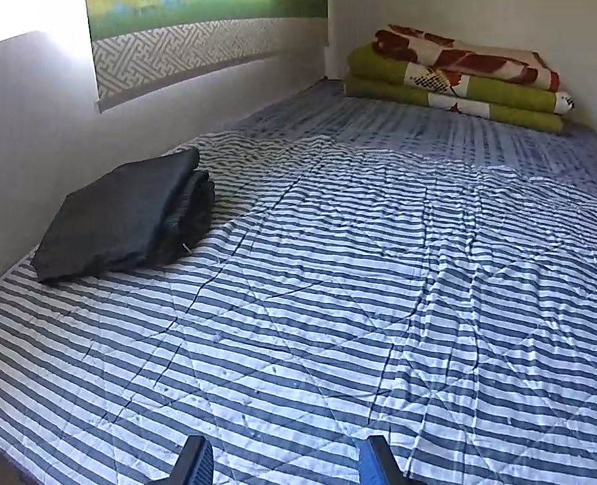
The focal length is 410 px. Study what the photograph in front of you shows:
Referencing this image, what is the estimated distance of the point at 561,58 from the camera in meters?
1.552

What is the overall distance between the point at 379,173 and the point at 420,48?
96.8cm

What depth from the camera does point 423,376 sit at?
1.220 ft

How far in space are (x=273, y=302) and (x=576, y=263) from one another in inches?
19.13

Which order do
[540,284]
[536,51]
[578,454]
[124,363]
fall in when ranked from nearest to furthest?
1. [578,454]
2. [124,363]
3. [540,284]
4. [536,51]

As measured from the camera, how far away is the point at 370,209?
680mm

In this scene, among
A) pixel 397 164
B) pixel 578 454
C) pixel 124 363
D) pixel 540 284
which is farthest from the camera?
pixel 397 164

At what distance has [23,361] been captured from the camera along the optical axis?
408 millimetres

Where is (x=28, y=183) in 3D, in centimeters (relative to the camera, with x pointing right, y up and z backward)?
(-50.6, 14.6, -65.5)

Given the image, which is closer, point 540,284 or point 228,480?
point 228,480

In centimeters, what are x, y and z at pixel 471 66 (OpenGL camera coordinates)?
(66.9, 74.0, -141.9)

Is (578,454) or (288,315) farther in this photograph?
(288,315)

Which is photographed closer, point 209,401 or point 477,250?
point 209,401

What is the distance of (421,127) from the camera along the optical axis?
1221 mm

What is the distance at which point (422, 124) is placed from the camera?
126.5 centimetres

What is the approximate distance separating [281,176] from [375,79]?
1013 mm

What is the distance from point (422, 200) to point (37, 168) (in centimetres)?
72.5

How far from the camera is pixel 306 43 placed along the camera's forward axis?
1728mm

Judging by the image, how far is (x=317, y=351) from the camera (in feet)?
1.328

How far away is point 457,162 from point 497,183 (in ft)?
0.441

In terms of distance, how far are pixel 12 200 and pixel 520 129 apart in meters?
1.562

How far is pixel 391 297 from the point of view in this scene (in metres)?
0.481

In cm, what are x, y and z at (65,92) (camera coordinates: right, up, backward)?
(-45.1, 33.0, -68.8)
